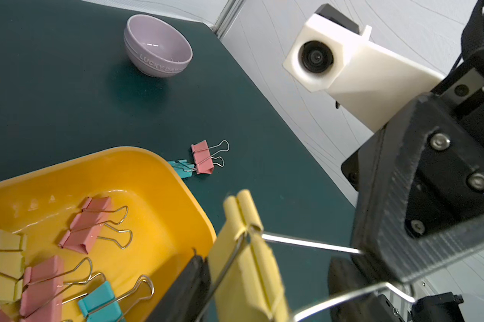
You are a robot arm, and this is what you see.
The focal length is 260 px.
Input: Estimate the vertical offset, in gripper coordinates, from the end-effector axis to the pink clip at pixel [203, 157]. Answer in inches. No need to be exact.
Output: The gripper's vertical error to the pink clip at pixel [203, 157], expressed in its own frame, is 6 inches down.
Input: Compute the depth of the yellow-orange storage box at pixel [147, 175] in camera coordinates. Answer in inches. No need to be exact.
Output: It's about 12 inches away.
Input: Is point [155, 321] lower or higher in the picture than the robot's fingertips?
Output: Point [155, 321] is lower in the picture.
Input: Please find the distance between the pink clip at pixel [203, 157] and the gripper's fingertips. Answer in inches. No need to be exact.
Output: The pink clip at pixel [203, 157] is 13 inches away.
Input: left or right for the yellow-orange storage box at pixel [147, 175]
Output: Left!
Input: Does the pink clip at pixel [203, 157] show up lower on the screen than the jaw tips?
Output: No.
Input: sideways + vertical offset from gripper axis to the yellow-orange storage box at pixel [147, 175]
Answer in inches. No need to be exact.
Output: To line the gripper up with the yellow-orange storage box at pixel [147, 175] in its own frame, it should move 6 inches left and 4 inches down.
